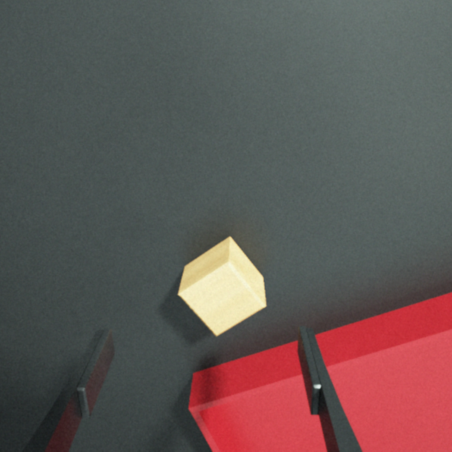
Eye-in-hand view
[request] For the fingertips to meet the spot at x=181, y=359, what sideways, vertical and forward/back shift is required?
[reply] The move is 1.8 cm to the left, 6.1 cm down and 6.2 cm forward.
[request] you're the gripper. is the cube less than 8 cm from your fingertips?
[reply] Yes
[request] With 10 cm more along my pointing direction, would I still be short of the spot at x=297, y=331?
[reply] No
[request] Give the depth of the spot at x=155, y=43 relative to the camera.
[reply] Depth: 16.2 cm.
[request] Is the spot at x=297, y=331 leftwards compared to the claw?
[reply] No
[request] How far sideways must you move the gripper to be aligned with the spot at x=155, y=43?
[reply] 2.1 cm to the left, more or less.
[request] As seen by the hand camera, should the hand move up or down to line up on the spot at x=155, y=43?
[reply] The answer is up.
